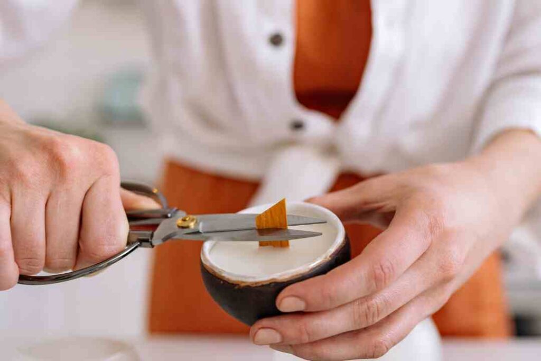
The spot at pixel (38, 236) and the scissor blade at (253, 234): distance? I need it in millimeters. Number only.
120

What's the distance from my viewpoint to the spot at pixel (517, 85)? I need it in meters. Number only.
0.690

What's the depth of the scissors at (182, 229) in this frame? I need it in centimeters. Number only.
52.6

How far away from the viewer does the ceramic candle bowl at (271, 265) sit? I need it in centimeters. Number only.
50.3

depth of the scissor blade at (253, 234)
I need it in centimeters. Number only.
50.8

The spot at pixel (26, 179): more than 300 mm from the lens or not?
Yes

